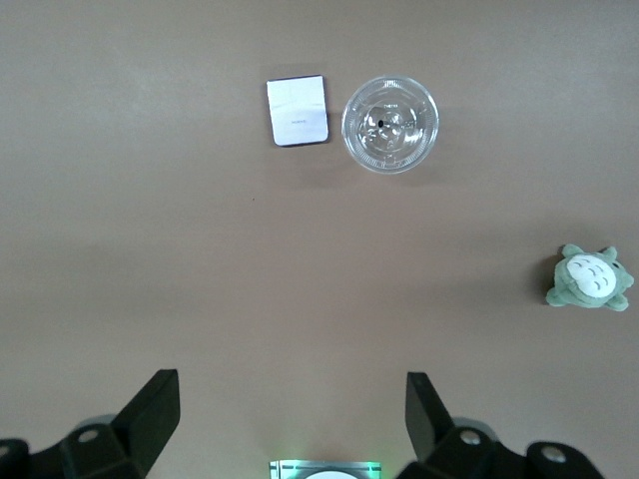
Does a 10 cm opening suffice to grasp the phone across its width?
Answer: Yes.
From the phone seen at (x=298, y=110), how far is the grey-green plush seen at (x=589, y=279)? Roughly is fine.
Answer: Roughly 45 cm.
